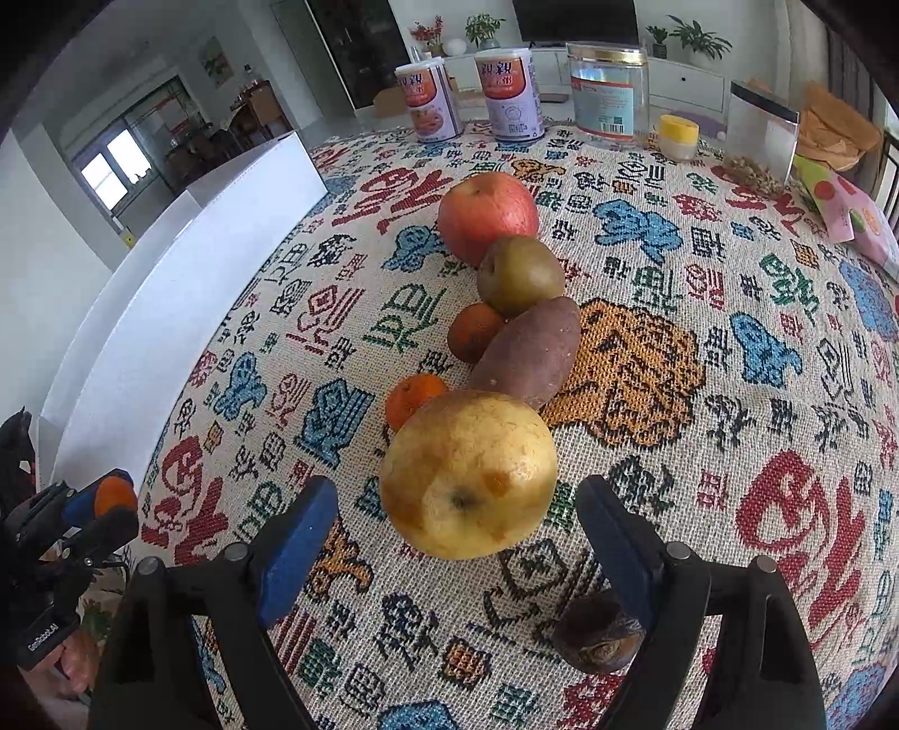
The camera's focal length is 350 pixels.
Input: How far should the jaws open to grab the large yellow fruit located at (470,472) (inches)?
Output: around 2.3 inches
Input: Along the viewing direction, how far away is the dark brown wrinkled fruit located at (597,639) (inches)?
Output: around 3.6 inches
